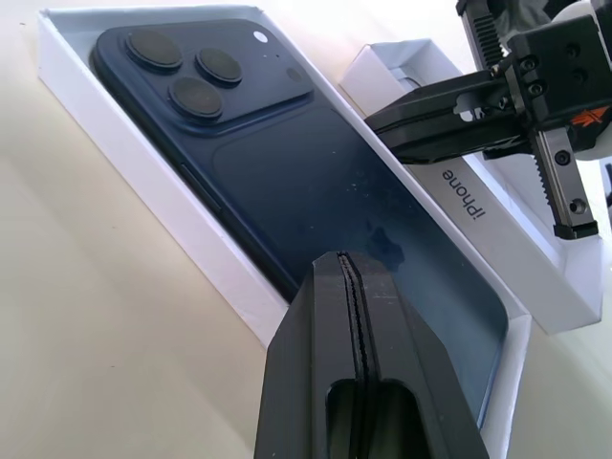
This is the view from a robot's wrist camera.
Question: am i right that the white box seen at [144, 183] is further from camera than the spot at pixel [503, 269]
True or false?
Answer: false

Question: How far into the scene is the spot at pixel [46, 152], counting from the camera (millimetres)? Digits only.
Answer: 108

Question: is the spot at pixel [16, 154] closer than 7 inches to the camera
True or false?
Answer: true

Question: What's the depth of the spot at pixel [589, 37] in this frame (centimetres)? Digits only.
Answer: 13.6

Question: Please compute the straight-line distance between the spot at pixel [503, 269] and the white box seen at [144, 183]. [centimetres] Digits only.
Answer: 18.2

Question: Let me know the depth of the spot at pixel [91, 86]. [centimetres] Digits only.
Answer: 10.9

